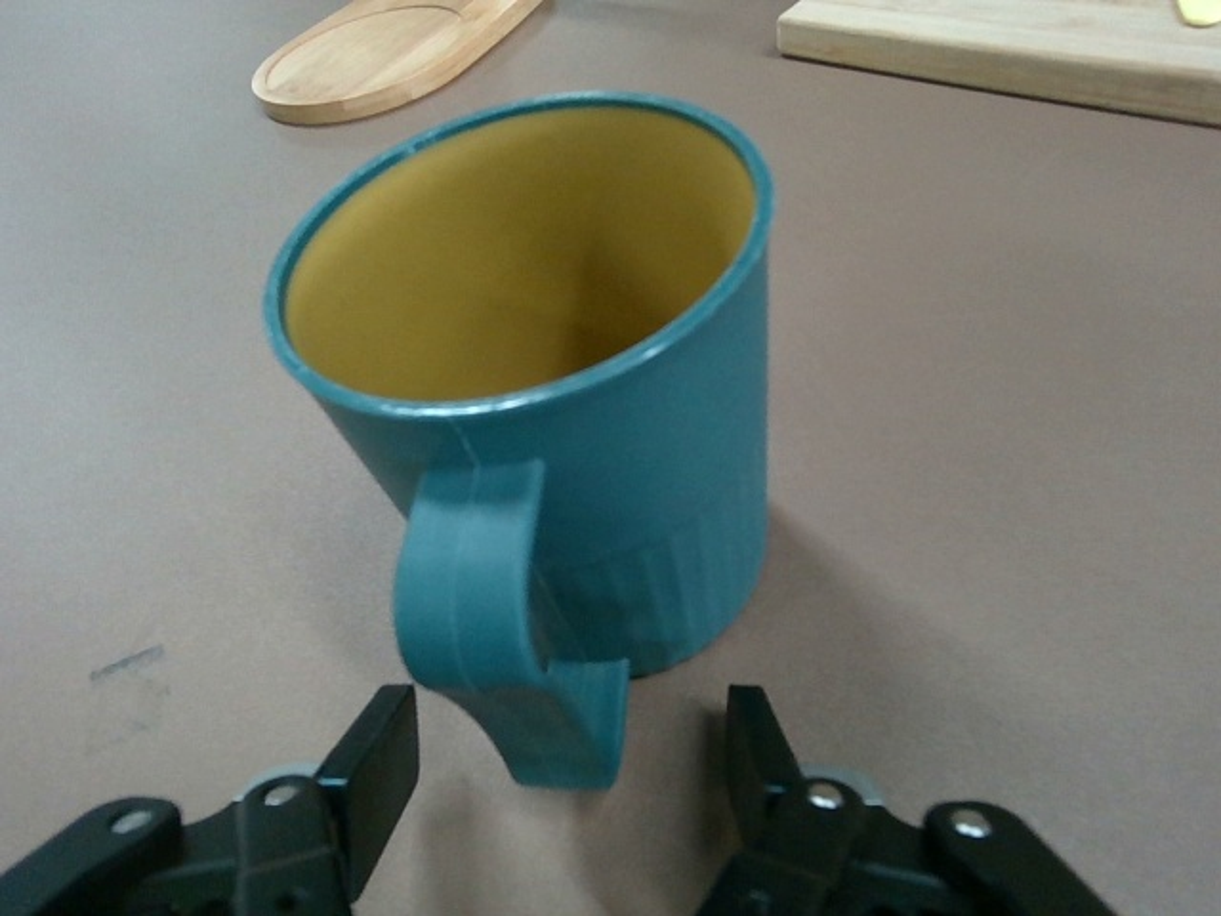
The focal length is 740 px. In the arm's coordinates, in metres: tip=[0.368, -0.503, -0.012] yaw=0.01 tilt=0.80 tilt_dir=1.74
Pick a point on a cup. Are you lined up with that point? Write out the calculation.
Cup: pixel (573, 380)
Spot straight below the gripper: (570, 745)
Error right in the picture ≈ 0.023 m
Error up in the picture ≈ 0.010 m
Picture right, in the arm's axes = (cos(yaw), sin(yaw)) = (cos(0.01), sin(0.01)) = (1.000, 0.010)
Picture up, in the arm's axes = (-sin(yaw), cos(yaw)) = (-0.010, 1.000)
Move = error right * picture right + error up * picture up = 0.023 * (1.000, 0.010) + 0.010 * (-0.010, 1.000) = (0.023, 0.010) m
Target = tip + move = (0.368, -0.503) + (0.023, 0.010) = (0.391, -0.493) m
Length of the move = sqrt(0.023^2 + 0.010^2) = 0.025 m
Lined up (within 0.02 m)? 0.025 >= 0.02, so no
